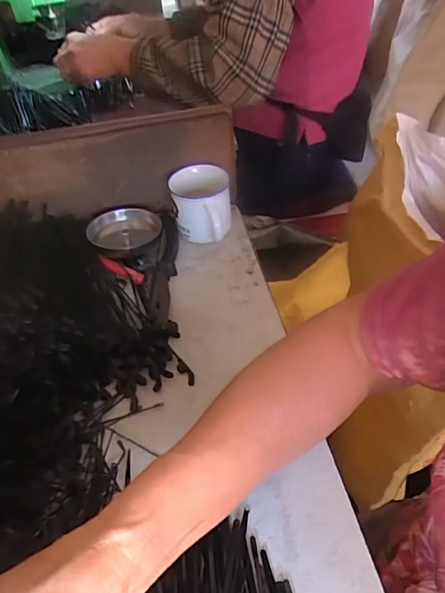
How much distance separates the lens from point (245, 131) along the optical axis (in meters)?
0.790

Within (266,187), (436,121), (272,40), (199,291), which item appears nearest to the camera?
(199,291)

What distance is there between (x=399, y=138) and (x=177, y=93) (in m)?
0.389

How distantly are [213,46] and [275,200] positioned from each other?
0.334 m

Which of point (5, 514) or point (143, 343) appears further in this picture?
point (143, 343)

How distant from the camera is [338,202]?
0.974 meters

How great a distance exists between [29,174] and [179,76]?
0.305 metres

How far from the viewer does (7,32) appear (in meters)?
1.028

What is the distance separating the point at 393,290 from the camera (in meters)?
0.287

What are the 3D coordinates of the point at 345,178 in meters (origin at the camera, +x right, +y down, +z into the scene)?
(0.254, -0.242, 0.946)

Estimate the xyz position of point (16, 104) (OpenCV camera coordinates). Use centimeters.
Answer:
(-35.2, -32.8, 78.4)

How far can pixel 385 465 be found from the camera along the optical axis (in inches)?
32.62

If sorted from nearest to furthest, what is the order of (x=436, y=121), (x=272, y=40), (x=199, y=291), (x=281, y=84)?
(x=199, y=291) → (x=272, y=40) → (x=281, y=84) → (x=436, y=121)

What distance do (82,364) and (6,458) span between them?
0.090 meters

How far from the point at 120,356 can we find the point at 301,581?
0.695ft

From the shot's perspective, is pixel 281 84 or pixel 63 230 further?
pixel 281 84

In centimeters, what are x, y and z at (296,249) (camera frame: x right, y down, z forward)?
(12.4, -7.9, 77.1)

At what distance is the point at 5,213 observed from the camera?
20.61 inches

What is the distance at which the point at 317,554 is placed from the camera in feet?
0.935

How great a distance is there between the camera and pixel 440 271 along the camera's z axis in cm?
25.9

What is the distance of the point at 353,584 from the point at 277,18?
2.220 feet

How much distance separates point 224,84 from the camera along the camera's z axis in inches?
26.01

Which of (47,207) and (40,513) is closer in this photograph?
(40,513)
